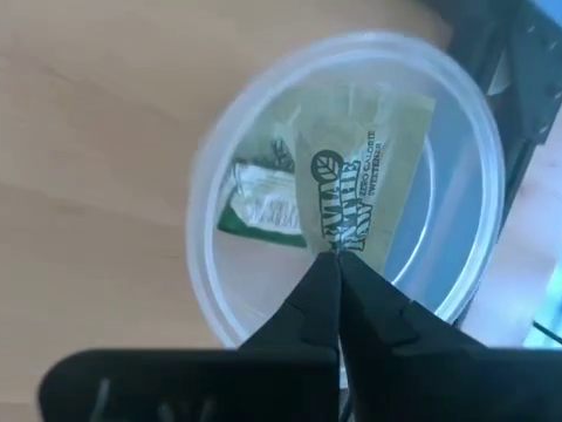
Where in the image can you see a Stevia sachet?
[368, 176]

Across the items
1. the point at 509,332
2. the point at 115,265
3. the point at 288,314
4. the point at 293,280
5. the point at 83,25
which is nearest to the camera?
the point at 288,314

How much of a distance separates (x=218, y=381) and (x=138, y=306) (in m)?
0.157

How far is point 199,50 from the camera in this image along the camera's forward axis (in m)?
0.162

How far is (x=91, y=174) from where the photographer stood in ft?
0.519

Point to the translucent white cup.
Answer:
(210, 270)

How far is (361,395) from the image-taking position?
7.2 cm

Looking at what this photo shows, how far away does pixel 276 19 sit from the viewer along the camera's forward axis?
0.559 feet

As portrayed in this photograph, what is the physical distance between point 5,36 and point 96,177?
58 millimetres

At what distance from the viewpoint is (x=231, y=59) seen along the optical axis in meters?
0.167

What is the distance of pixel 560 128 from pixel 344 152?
0.725 feet

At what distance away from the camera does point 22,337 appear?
163 mm

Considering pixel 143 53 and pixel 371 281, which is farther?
pixel 143 53

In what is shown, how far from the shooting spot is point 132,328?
17.9 cm

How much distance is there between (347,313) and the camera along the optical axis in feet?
0.262

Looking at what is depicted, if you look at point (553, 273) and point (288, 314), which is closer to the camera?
point (288, 314)

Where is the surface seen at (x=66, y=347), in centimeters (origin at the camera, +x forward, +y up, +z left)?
(17.0, -6.1, 9.5)

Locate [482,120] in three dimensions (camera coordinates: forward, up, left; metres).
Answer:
(0.124, 0.030, -0.067)

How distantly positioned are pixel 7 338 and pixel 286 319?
0.505 ft
